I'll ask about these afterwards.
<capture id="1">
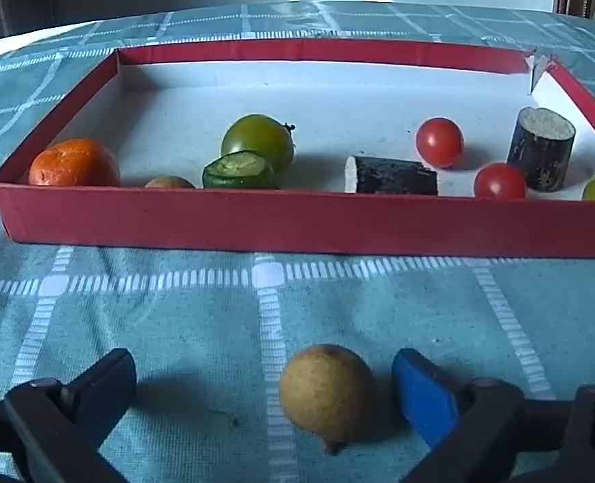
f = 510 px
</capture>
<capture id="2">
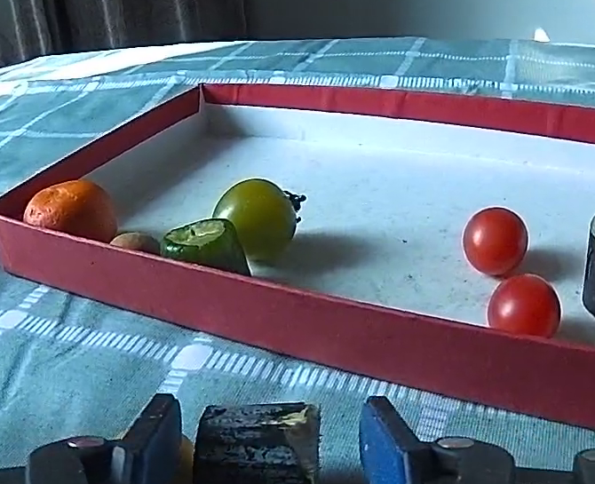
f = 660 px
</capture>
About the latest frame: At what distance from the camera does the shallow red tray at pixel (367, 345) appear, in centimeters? The photo places the shallow red tray at pixel (367, 345) at a depth of 20.2 centimeters.
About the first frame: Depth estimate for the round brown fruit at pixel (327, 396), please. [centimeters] The estimated depth of the round brown fruit at pixel (327, 396) from the camera is 13.4 centimeters.
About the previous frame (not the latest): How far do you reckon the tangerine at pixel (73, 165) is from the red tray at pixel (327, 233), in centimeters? The estimated distance from the red tray at pixel (327, 233) to the tangerine at pixel (73, 165) is 11.4 centimeters.
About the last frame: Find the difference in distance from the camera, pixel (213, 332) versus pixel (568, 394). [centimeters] Along the optical axis, pixel (213, 332) is offset behind pixel (568, 394) by 6.4 centimeters.
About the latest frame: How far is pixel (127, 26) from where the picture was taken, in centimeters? The estimated depth of pixel (127, 26) from the camera is 114.5 centimeters.
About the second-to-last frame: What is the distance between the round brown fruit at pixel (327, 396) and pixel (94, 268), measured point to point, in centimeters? The direct distance between the round brown fruit at pixel (327, 396) and pixel (94, 268) works out to 12.1 centimeters.
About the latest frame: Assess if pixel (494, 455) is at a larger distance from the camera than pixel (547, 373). no
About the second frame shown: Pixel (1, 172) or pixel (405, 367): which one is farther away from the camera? Of the pair pixel (1, 172) and pixel (405, 367), the one farther out is pixel (1, 172).
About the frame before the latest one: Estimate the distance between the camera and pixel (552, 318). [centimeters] Pixel (552, 318) sits 18.0 centimeters from the camera.
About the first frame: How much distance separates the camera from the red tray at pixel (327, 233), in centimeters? Looking through the camera, the red tray at pixel (327, 233) is about 20.0 centimeters away.
